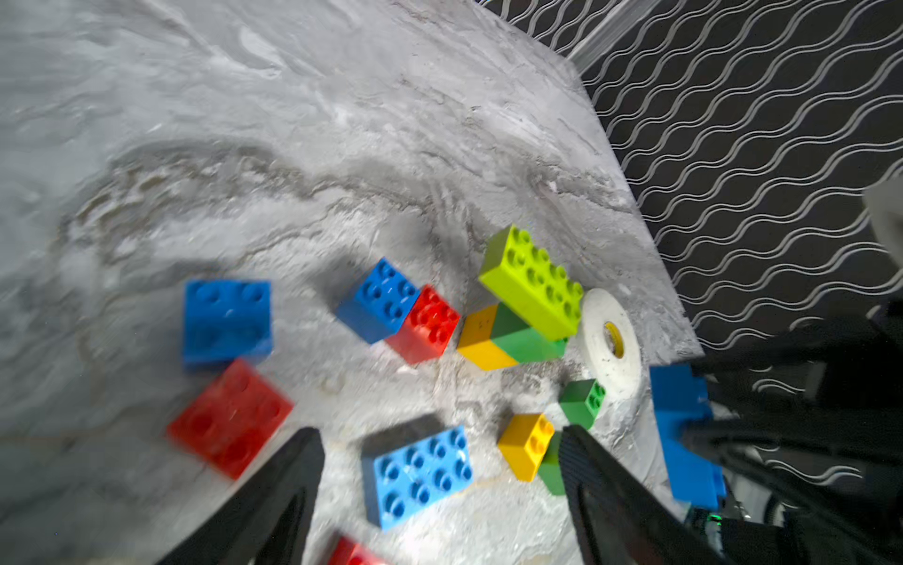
Question: how far is the light blue oblong brick seen at (x=420, y=474) off the gripper line vertically in the hand cam
Answer: Down by 3.6 in

Question: how far till the fingertips are even with the light blue oblong brick seen at (x=420, y=474)
Answer: 1.9 in

Question: How far must the arm move sideways so the gripper is aligned with the yellow brick seen at (x=481, y=338)?
Answer: Right by 1.1 in

Question: In this picture, the white tape roll is left of the gripper or right?
Answer: Right

Question: Sideways move to line up with the light blue oblong brick seen at (x=420, y=474), please.
Answer: Left by 0.5 in

Question: Along the gripper's pointing direction, would the white tape roll lie beyond a 6.2 in advance? Reply YES or NO.
Answer: YES

Question: By how much should the gripper move forward to bring its tips level with the yellow brick seen at (x=481, y=338)?
Answer: 4.8 in

